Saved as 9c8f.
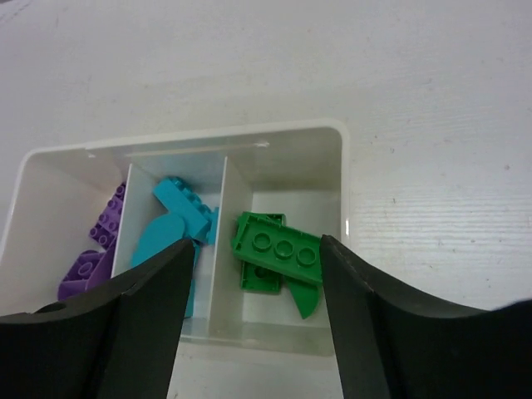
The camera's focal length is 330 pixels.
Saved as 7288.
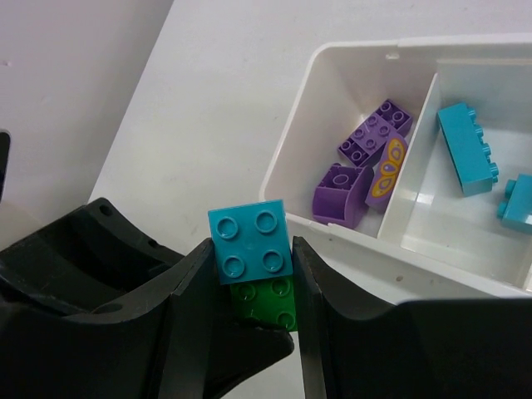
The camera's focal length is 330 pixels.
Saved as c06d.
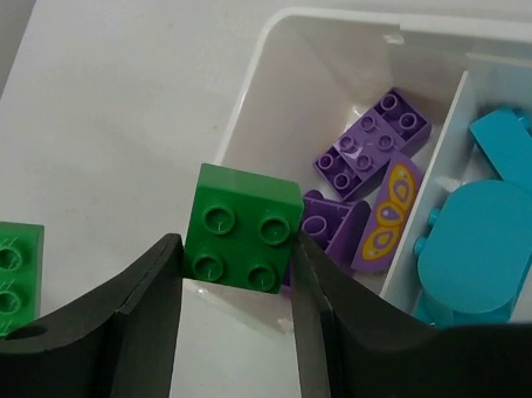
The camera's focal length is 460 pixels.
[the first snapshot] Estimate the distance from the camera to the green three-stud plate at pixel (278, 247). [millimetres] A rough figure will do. about 230 millimeters
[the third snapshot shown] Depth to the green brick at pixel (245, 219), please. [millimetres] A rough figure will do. about 132 millimeters
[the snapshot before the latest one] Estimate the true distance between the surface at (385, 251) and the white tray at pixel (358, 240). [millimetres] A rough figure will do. about 17 millimeters
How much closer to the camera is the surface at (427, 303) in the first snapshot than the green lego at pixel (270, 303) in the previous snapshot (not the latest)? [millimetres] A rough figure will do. 68 millimeters
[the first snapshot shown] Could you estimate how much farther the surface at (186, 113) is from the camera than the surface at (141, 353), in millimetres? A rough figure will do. about 261 millimeters
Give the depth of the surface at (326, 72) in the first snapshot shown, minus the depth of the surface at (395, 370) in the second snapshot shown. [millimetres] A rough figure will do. 279 millimeters
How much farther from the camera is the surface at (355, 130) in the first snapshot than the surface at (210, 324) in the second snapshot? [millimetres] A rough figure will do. 173 millimeters
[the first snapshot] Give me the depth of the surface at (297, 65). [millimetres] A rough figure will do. about 329 millimeters
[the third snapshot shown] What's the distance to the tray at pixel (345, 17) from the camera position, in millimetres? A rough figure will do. about 198 millimeters
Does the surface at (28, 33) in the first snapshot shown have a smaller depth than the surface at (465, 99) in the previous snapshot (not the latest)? no
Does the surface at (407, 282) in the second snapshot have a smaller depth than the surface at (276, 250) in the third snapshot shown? no
